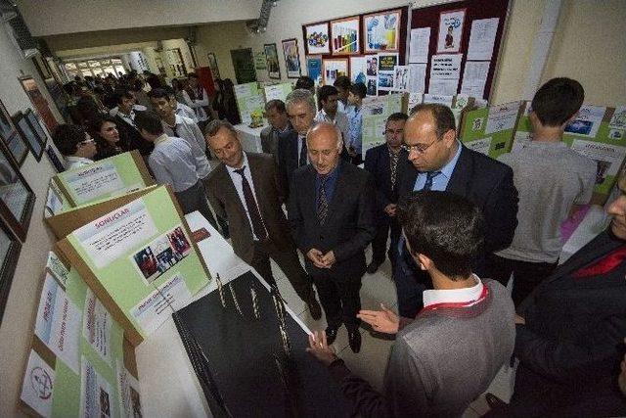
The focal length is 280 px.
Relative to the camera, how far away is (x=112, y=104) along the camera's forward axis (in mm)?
5270

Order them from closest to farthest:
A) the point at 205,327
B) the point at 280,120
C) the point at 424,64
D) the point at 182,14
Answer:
the point at 205,327, the point at 280,120, the point at 424,64, the point at 182,14

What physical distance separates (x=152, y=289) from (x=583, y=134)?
3.40 m

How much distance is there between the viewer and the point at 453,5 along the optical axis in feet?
10.6

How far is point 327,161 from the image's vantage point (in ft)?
5.46

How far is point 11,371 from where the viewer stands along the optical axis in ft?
2.41

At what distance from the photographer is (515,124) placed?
2859 mm

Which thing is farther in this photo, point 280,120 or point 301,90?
point 280,120

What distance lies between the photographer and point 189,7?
17.3ft

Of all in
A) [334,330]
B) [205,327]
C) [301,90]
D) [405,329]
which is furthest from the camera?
[301,90]

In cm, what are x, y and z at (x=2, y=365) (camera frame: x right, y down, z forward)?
(-78, 39, 70)

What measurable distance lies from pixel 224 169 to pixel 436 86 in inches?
126

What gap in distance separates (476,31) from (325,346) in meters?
3.71

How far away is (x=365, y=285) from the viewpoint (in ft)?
9.14

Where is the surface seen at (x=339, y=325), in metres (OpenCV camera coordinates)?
(0.22, 0.97, 2.34)

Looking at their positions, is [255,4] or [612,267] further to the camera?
[255,4]

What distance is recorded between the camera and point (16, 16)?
3.56m

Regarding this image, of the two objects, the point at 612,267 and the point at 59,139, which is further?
the point at 59,139

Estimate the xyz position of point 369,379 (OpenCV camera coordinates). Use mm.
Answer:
(405, 1224, 2021)

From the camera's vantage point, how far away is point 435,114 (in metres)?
1.37

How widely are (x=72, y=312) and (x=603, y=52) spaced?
3996 mm

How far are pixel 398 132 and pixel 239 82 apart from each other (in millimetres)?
7357

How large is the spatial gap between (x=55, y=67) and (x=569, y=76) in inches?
472
